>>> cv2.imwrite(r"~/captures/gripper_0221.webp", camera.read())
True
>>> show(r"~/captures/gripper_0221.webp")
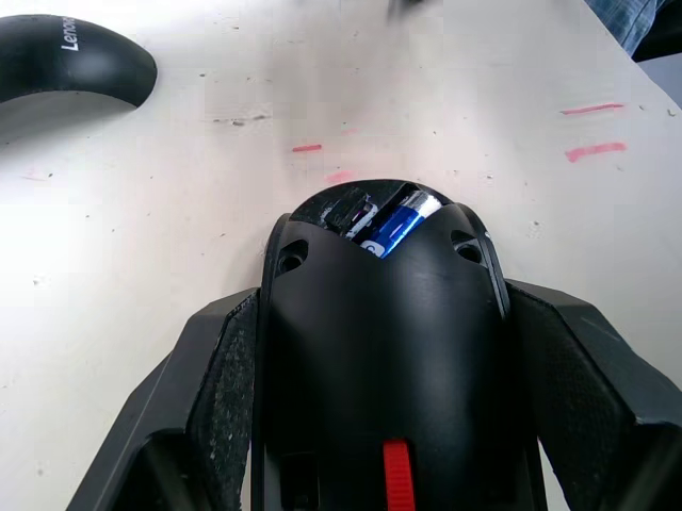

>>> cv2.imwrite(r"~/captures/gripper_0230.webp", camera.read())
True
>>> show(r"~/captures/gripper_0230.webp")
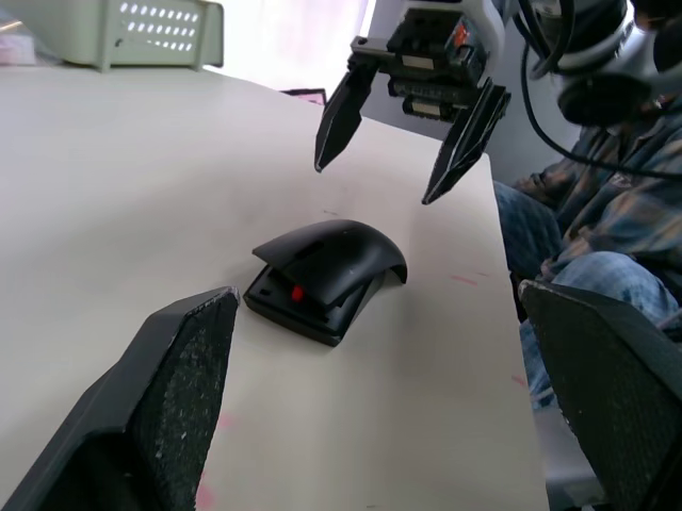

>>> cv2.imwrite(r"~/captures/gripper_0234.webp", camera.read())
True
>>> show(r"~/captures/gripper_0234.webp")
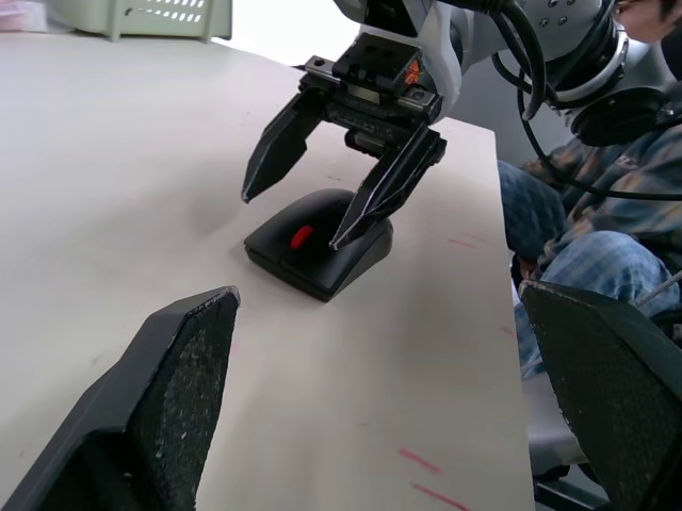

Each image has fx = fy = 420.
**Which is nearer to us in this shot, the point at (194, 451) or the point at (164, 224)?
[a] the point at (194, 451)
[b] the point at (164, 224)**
[a]

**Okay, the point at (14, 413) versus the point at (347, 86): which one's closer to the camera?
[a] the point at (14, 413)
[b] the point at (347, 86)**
[a]

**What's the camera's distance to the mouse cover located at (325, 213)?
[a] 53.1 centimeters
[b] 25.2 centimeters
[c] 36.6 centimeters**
[b]

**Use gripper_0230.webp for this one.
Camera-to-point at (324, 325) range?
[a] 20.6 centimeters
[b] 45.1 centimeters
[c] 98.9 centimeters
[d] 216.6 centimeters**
[a]

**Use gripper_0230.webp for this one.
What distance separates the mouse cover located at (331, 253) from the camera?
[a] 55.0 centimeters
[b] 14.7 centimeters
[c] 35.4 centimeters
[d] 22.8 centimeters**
[d]

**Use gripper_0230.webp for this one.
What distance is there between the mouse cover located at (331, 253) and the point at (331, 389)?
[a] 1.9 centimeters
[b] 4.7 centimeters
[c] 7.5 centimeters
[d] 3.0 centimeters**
[c]

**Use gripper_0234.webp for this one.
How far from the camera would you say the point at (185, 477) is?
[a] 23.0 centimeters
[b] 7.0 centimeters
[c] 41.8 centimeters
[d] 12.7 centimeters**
[b]

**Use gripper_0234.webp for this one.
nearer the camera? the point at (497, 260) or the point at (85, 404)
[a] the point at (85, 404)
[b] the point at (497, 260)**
[a]

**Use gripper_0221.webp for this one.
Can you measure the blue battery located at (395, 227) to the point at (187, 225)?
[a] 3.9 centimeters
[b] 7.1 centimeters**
[b]

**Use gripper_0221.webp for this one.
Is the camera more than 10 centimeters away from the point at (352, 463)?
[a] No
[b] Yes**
[a]

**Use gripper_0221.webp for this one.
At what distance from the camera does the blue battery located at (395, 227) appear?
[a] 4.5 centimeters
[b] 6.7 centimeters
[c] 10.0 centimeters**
[c]

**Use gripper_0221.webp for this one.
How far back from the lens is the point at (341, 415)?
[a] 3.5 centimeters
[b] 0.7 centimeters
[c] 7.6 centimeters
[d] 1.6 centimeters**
[c]

